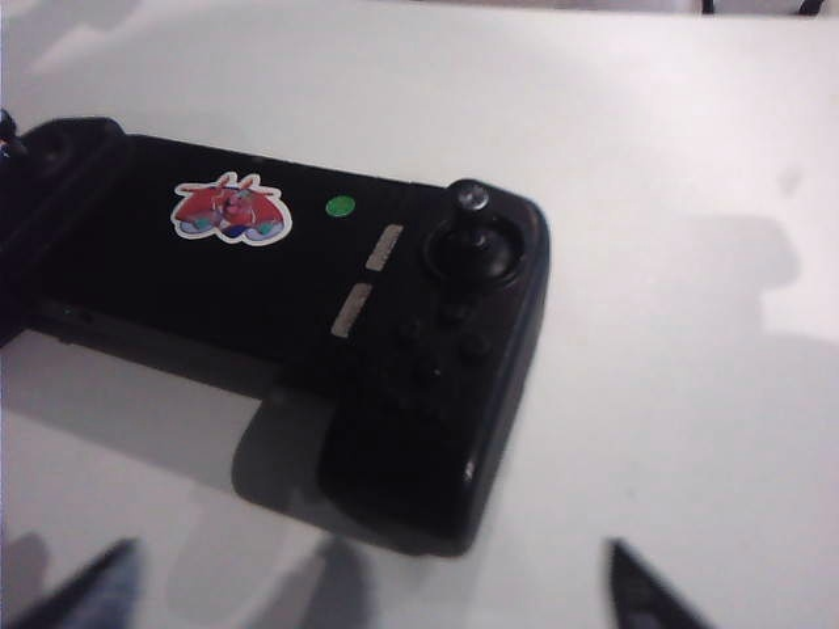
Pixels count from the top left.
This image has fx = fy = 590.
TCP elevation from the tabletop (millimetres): 68
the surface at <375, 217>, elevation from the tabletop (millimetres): 28
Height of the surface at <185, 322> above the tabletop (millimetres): 27
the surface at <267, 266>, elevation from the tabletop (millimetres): 28
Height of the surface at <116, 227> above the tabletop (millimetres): 31
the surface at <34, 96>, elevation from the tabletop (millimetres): 0
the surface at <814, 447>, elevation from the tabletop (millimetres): 0
